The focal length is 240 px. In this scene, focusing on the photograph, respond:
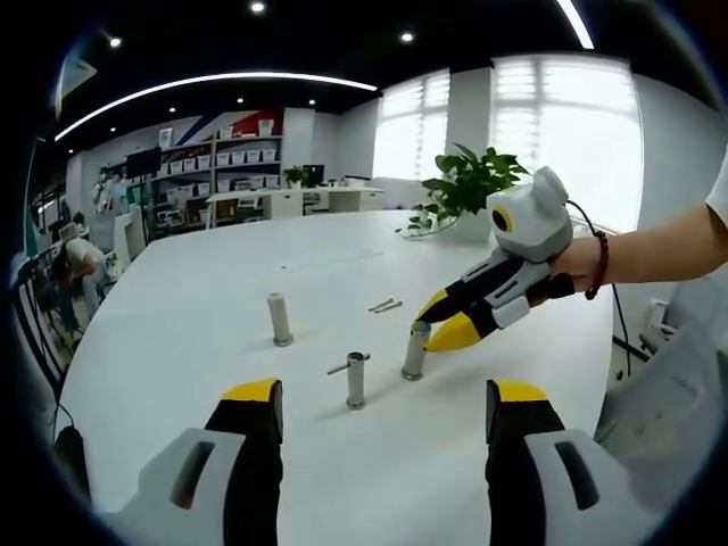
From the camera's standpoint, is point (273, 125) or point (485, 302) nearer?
point (485, 302)

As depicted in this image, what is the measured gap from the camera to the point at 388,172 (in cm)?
385.2

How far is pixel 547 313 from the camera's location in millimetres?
382

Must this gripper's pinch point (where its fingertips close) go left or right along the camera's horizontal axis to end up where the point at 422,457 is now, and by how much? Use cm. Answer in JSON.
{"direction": "right", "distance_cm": 3.1}

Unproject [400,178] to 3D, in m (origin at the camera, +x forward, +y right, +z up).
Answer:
(3.626, 0.335, 1.591)

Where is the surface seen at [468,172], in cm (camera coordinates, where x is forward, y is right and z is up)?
(76.9, 31.7, 37.8)

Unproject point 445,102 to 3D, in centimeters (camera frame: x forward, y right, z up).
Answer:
(255.9, 88.7, 237.1)

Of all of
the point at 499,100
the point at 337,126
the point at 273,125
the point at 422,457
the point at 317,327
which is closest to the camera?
the point at 422,457

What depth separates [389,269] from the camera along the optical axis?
0.525 meters

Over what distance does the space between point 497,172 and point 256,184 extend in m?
4.891

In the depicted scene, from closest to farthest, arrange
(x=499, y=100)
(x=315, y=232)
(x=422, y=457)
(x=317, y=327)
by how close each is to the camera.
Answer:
(x=422, y=457) → (x=317, y=327) → (x=315, y=232) → (x=499, y=100)

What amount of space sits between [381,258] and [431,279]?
150mm

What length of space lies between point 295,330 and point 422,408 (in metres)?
0.192

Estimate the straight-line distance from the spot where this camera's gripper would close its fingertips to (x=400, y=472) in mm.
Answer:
99

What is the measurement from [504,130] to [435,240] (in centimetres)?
222.8

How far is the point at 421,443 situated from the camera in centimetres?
16.9

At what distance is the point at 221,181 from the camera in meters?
3.817

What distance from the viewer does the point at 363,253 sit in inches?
24.17

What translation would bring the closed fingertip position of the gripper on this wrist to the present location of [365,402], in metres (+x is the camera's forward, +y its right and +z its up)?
(0.095, -0.017, -0.062)

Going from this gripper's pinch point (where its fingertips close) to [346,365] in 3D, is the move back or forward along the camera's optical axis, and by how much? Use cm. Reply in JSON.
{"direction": "forward", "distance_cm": 6.3}

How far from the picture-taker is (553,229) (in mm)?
164

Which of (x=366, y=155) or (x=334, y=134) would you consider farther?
(x=334, y=134)

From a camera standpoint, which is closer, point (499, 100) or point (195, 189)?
point (499, 100)

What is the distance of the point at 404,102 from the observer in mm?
3174

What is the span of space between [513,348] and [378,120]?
15.046 feet

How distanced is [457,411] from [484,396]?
3.8 cm

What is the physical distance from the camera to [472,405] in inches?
8.12
